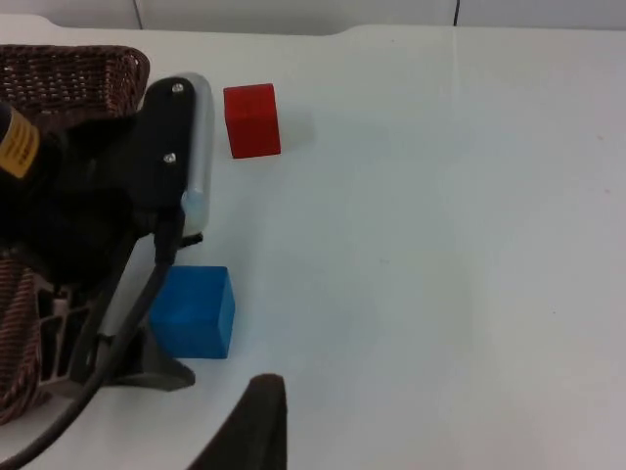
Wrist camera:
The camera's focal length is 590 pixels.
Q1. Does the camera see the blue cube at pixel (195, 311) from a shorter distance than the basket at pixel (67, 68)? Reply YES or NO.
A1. YES.

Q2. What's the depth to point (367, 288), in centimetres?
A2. Approx. 47.6 centimetres.

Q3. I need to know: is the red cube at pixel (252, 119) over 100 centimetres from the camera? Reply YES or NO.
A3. NO.

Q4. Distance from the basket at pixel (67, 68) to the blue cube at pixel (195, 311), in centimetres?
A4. Approx. 33.5 centimetres.

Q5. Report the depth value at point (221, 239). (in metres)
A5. Approx. 0.516 metres.

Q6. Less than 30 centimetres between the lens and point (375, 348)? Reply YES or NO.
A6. NO.

